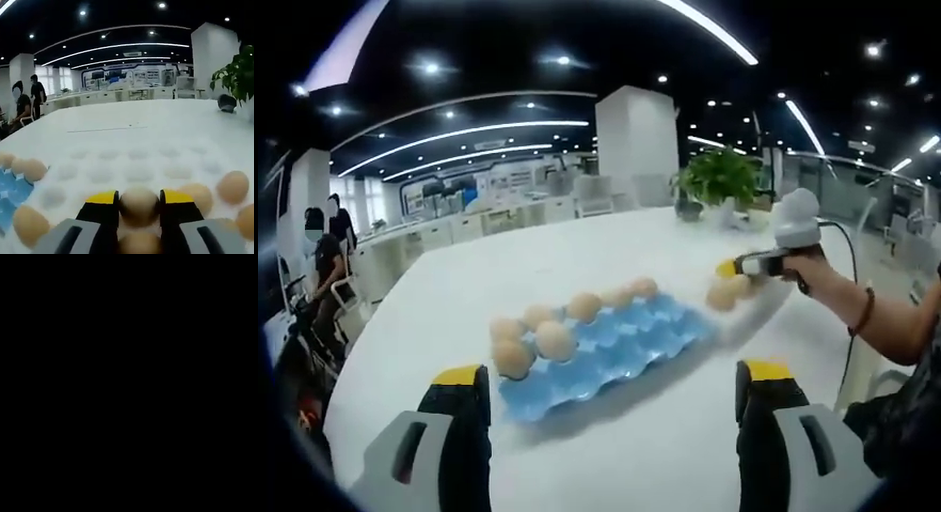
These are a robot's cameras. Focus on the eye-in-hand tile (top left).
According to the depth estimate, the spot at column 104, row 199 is 8.6 cm from the camera.
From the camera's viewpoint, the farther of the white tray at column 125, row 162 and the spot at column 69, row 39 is the spot at column 69, row 39.
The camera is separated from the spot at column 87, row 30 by 301.0 cm.
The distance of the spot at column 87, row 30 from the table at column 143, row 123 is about 417.6 cm.
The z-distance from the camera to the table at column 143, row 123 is 44.1 cm.
